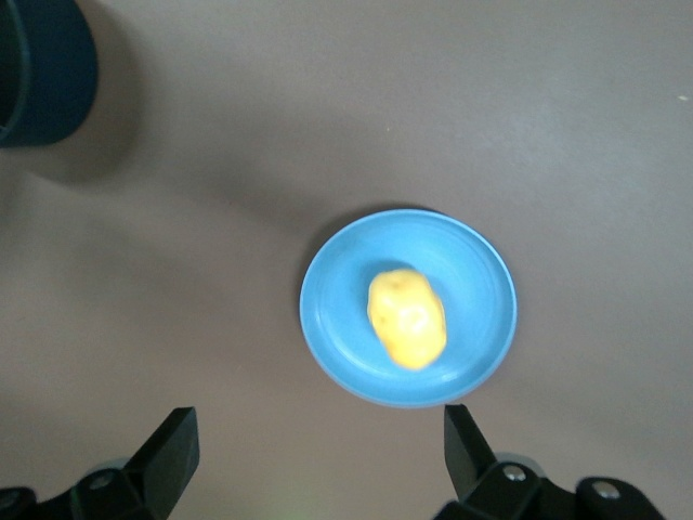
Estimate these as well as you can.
<question>Grasp planning: width of the potato at pixel column 406, row 317 (centimeters)? Format: JSON</question>
<answer>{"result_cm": 6.2}</answer>
<question>Figure out the length of the potato at pixel column 406, row 317. Give it in centimeters. Format: JSON</question>
<answer>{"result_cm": 9.0}</answer>
<question>Identify whichever of the pot at pixel column 38, row 70 and the plate at pixel column 337, row 325 lies farther from the camera. Format: JSON</question>
<answer>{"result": "plate"}</answer>
<question>What is the depth value of the potato at pixel column 406, row 317 (centimeters)? Format: JSON</question>
<answer>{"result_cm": 35.1}</answer>
